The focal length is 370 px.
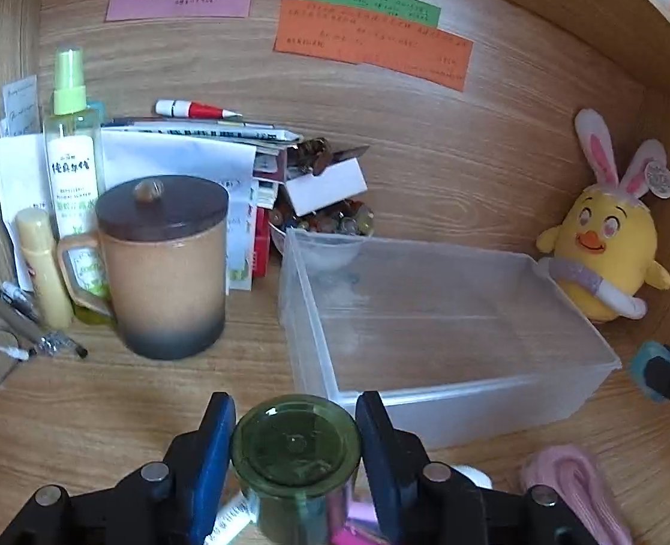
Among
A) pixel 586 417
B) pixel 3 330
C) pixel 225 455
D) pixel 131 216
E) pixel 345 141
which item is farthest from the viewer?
pixel 345 141

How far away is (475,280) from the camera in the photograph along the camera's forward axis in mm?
355

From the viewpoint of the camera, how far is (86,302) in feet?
0.745

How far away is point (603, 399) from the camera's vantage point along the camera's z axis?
0.981ft

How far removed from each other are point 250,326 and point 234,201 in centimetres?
10.3

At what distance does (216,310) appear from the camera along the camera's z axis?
0.834 ft

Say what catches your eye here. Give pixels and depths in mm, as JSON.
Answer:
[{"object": "dark green spray bottle", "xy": [296, 465], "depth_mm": 86}, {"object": "bin", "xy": [429, 336], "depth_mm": 330}, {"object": "brown lidded mug", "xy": [165, 276], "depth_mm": 204}]

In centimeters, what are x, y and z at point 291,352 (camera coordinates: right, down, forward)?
(-3.2, 5.9, 26.8)

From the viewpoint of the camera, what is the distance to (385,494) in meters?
0.073

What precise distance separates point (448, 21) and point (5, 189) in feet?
1.458

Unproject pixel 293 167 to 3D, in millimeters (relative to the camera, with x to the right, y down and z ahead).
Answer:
(-38, -100, 338)

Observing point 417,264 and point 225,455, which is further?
point 417,264

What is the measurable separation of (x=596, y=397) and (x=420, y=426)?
0.255 m

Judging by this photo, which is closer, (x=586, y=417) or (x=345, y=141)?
(x=586, y=417)

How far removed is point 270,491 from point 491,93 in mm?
446

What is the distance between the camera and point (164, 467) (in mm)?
67

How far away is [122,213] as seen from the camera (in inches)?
7.46

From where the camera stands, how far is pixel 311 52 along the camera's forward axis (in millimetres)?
326
